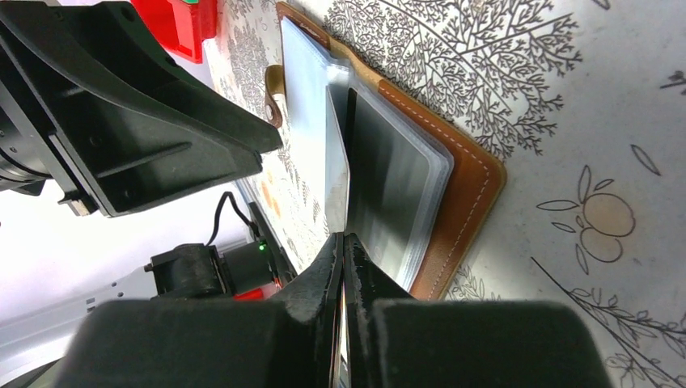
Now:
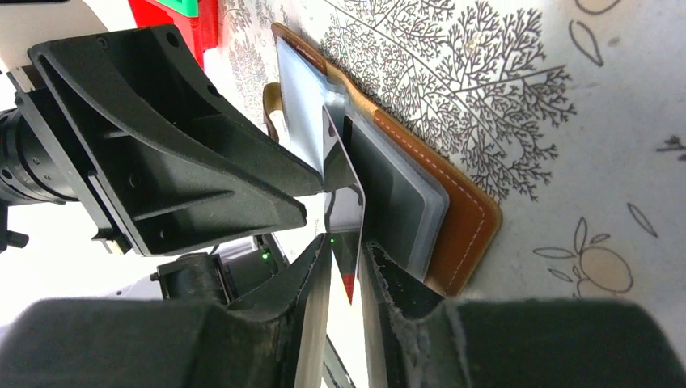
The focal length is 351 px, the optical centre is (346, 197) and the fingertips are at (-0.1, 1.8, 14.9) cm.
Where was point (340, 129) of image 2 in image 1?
[344, 103]
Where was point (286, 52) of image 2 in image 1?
[289, 31]
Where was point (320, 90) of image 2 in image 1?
[323, 66]
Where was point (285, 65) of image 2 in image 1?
[288, 44]
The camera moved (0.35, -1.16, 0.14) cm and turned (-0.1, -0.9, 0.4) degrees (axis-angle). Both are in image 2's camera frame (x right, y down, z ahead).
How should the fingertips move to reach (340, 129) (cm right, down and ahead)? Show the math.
Same point in image 1: (344, 103)
Lens distortion: small
With the camera's turn undone = (344, 103) rotated by (0.1, 0.9, -0.4) degrees = (349, 102)
Parallax in y = 102 − 129 = -27 px
Pixels from centre = 102 − 197 = -95 px
Depth = (focal length × move down − pixels from centre × move ahead) ÷ parallax = (351 × (-1.16) − (-95) × 0.14) ÷ (-27) = (-407.16 − (-13.3)) ÷ (-27) = -393.86 ÷ (-27) = 14.6 cm
Right of the camera = (x − centre x) × depth ÷ focal length = (340 − 346) × 14.6 ÷ 351 = -0.2 cm
Down from the camera = (y − centre y) × depth ÷ focal length = (129 − 197) × 14.6 ÷ 351 = -2.8 cm
From the fingertips = (right, down, depth) − fingertips = (-0.2, -2.8, 14.6) − (-0.1, 1.8, 14.9) = (-0.1, -4.6, -0.3) cm
Would the fingertips close on that exact spot? no
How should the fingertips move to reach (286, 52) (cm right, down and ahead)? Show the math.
Same point in image 1: (289, 31)
Lens distortion: small
With the camera's turn undone = (289, 31) rotated by (0.1, 0.9, -0.4) degrees = (293, 31)
Parallax in y = 31 − 52 = -21 px
Pixels from centre = 31 − 197 = -166 px
Depth = (focal length × move down − pixels from centre × move ahead) ÷ parallax = (351 × (-1.16) − (-166) × 0.14) ÷ (-21) = (-407.16 − (-23.24)) ÷ (-21) = -383.92 ÷ (-21) = 18.3 cm
Right of the camera = (x − centre x) × depth ÷ focal length = (286 − 346) × 18.3 ÷ 351 = -3.1 cm
Down from the camera = (y − centre y) × depth ÷ focal length = (52 − 197) × 18.3 ÷ 351 = -7.6 cm
From the fingertips = (right, down, depth) − fingertips = (-3.1, -7.6, 18.3) − (-0.1, 1.8, 14.9) = (-3.0, -9.4, 3.4) cm
Would the fingertips close on that exact spot? no
